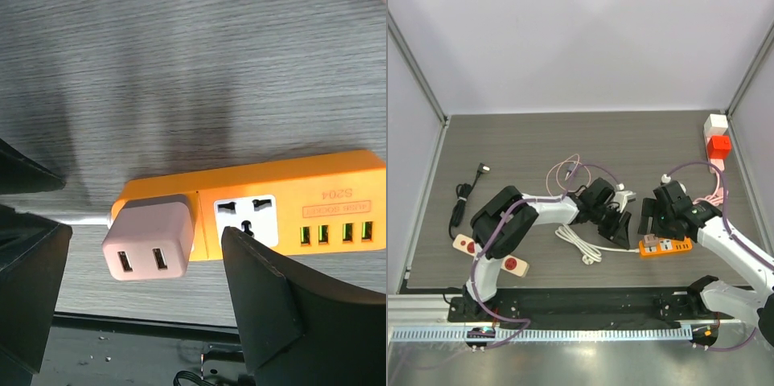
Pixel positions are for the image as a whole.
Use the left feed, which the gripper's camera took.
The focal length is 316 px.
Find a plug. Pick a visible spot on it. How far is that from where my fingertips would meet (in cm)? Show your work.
Where the fingertips would meet: at (143, 230), depth ≈ 14.9 cm
Plug: at (148, 238), depth ≈ 14.7 cm
Forward = object depth - fingertip depth = 14.7 - 14.9 = -0.2 cm
Right of the fingertips ≈ 0.2 cm
Down from the fingertips ≈ 0.3 cm
Distance = √(forward² + right² + down²) = √((-0.2)² + 0.2² + 0.3²) = 0.4 cm
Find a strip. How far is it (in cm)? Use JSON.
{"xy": [309, 194], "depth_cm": 16.7}
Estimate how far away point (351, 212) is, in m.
0.167
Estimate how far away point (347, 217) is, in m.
0.168
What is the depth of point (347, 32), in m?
0.160
